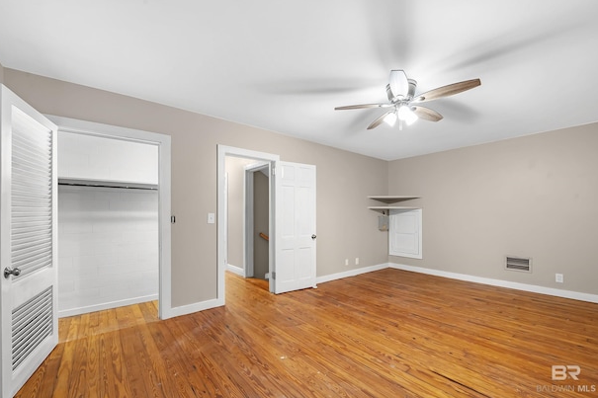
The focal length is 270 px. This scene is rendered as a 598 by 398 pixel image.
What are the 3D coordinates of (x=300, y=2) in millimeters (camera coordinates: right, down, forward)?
(12, -1222, 1693)

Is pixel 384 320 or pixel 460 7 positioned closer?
pixel 460 7

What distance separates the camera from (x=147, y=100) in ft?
10.7

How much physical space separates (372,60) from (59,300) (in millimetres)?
4387

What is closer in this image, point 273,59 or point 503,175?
point 273,59

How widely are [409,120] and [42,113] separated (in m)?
3.56

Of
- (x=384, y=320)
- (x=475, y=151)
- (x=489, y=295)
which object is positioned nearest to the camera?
(x=384, y=320)

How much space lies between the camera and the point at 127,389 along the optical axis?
6.53ft

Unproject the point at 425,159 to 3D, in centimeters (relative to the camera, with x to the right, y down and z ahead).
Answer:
(273, -85, 585)

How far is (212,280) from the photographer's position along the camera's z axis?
3675 mm

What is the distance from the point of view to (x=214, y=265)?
12.1 feet

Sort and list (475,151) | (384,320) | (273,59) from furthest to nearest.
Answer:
(475,151)
(384,320)
(273,59)

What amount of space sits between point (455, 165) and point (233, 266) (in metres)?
4.97

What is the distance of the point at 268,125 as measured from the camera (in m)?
4.11

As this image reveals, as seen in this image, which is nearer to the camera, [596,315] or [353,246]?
[596,315]

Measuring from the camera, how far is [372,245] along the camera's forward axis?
602cm

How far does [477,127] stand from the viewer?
4.09m

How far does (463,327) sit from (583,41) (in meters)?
2.85

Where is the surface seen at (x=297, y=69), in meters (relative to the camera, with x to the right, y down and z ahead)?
(-0.02, -1.18, 2.49)

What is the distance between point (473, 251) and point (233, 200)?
4819 mm

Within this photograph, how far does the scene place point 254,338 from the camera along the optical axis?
9.19 feet

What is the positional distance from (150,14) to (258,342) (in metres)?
2.85

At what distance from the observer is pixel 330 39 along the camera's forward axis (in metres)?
2.04
